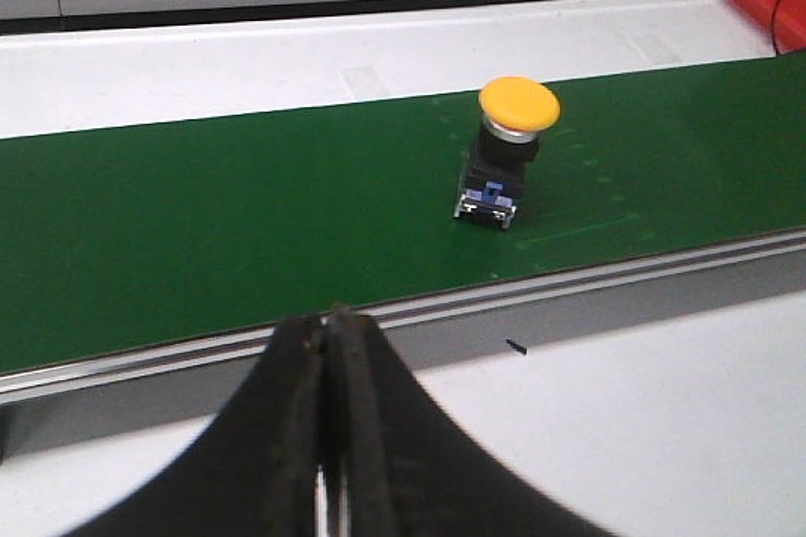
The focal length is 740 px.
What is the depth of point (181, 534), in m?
0.063
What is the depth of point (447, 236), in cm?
38.8
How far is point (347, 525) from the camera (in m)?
0.080
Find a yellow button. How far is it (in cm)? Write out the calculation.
Position in the image: (519, 103)
Opposite edges: (480, 104), (559, 104)
Size in pixels = 559 - 480 = 79 px
Real size ≈ 3.8 cm
Distance from the camera = focal length × real size / size in pixels = 740 × 3.8 / 79 = 35.6 cm
